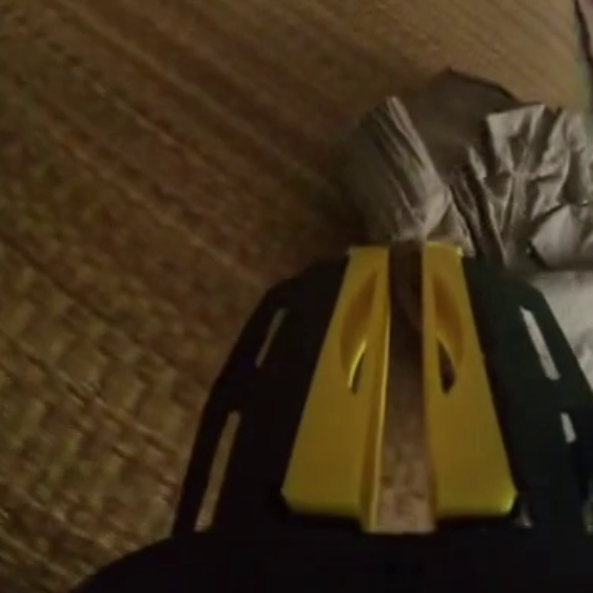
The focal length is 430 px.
Input: Looking at this photo, is the surface at column 344, row 227 farther from the camera than the surface at column 211, row 308?
[A] No
[B] Yes
Output: B
Input: Can you tell how far the surface at column 201, row 325 is from the camera?
[A] 25.6cm
[B] 9.9cm
[C] 15.9cm
Output: A
Input: How far does the surface at column 90, row 509 lie from the point of view of this shot?
[A] 19.6cm
[B] 11.2cm
Output: A
Input: Which lies at a shorter distance from the camera: the surface at column 196, row 338 or the surface at column 68, row 458?
[A] the surface at column 68, row 458
[B] the surface at column 196, row 338
Output: A
Input: From the camera, how far is the surface at column 93, row 401?
[A] 21.7cm
[B] 10.9cm
Output: A
Input: Kindly provide the distance between the surface at column 196, row 338 and the surface at column 344, row 227.
[A] 25.6cm
[B] 13.5cm
Output: B
